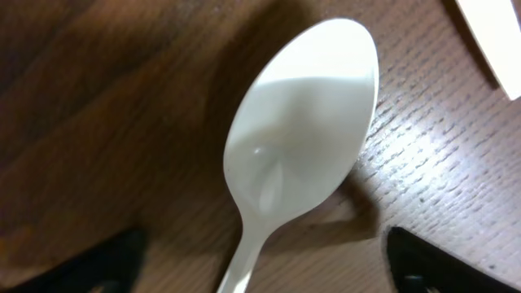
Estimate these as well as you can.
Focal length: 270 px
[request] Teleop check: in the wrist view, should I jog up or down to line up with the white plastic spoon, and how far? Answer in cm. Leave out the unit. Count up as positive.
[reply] +4.1
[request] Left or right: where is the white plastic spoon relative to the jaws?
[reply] right
